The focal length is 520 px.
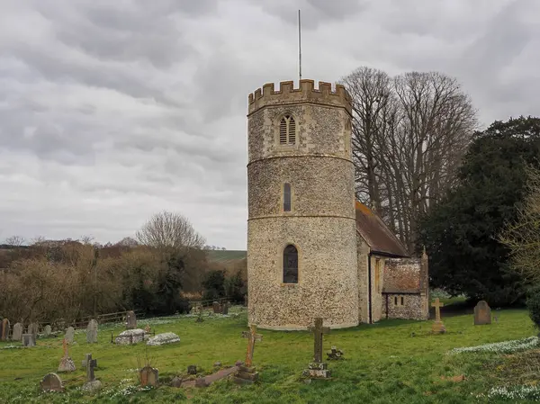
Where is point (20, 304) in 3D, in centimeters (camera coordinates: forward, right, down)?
(2562, -1242, 510)

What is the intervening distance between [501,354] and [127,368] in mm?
9673

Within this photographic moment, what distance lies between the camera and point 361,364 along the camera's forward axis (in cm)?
1197

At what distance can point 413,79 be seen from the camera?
3622 cm

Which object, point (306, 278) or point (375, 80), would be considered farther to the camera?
point (375, 80)

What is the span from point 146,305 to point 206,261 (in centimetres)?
2219

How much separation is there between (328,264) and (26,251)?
3921cm

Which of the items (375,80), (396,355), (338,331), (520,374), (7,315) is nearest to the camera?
(520,374)

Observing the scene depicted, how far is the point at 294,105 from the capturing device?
20812mm

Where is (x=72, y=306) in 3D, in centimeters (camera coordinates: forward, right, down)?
(2873, -1101, 582)

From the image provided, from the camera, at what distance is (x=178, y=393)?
36.9 ft

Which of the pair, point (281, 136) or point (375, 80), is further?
point (375, 80)

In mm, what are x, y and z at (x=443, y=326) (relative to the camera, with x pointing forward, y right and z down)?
(17328, 5825, 4176)

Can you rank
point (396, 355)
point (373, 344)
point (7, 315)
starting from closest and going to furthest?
point (396, 355) < point (373, 344) < point (7, 315)

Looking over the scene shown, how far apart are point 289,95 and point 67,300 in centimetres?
1699

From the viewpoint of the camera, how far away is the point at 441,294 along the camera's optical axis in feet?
124

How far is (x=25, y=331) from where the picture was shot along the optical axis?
24.8 metres

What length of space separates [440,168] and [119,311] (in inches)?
923

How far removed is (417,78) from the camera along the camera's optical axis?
1425 inches

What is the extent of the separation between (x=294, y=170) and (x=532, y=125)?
15516 millimetres

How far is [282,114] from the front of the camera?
68.8ft

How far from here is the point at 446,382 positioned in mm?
9555
